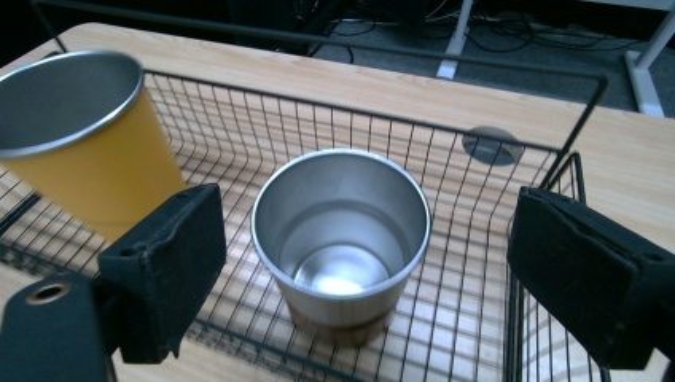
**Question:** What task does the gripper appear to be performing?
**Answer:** Possibly picking or placing a metal cup.

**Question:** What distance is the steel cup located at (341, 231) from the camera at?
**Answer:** about 21.3 cm

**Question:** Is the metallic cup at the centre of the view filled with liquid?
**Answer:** No, it appears empty.

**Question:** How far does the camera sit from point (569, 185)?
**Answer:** about 26.3 cm

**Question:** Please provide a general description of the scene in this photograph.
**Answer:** A black wire basket rests on a light wooden surface and holds a metallic cup, with a yellow cup at the left side of the view. Two dark gripper fingers extend into the frame from the left and right. Cables and pale legs of furniture are visible on the dark floor in the background.

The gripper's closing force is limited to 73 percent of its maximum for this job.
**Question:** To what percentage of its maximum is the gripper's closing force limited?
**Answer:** 73 percent

